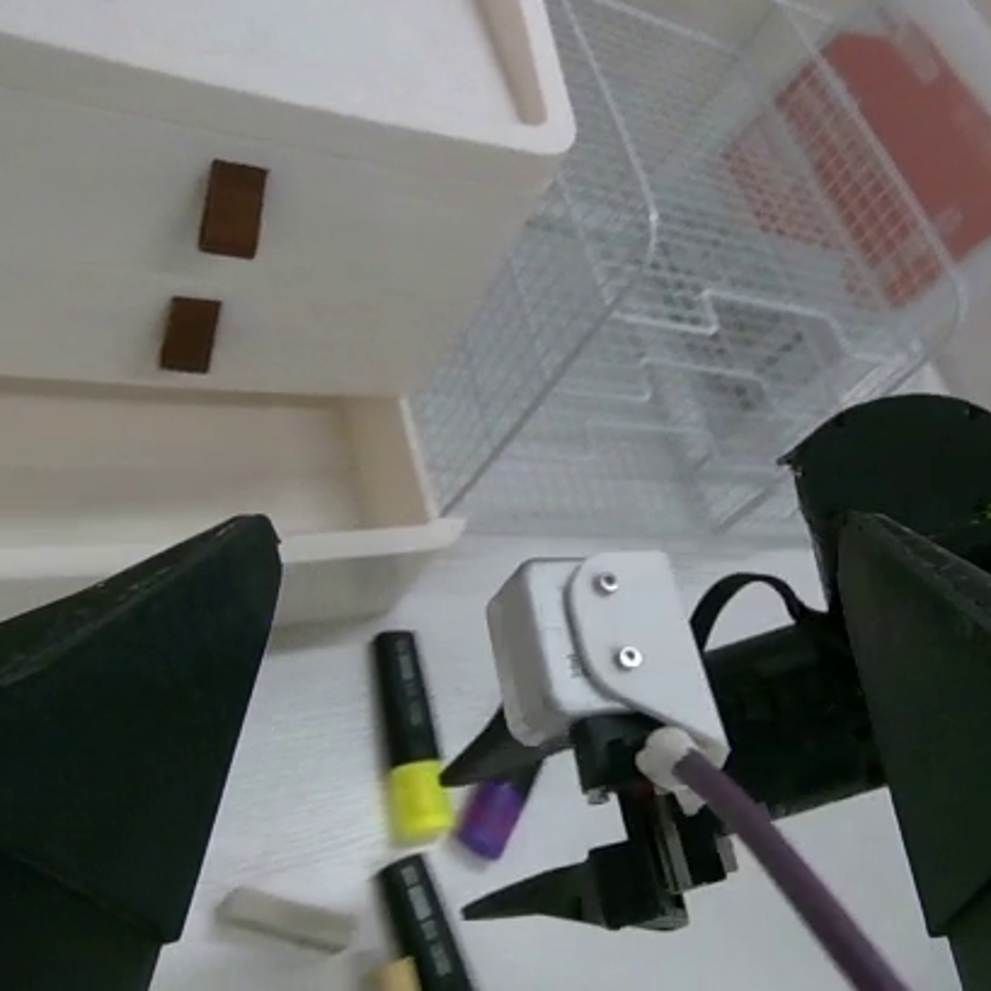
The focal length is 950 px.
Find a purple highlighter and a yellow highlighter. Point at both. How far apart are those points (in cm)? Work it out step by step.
Purple highlighter: at (493, 815), depth ≈ 46.9 cm
Yellow highlighter: at (417, 798), depth ≈ 45.7 cm
Difference in the image plane ≈ 3.7 cm
Depth difference = 46.9 - 45.7 = 1.2 cm
Distance = sqrt(difference in the image plane^2 + depth difference^2) = sqrt(3.7^2 + 1.2^2) = 3.9 cm
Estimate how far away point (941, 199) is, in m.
0.636
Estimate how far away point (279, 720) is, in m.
0.459
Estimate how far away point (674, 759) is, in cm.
20.9
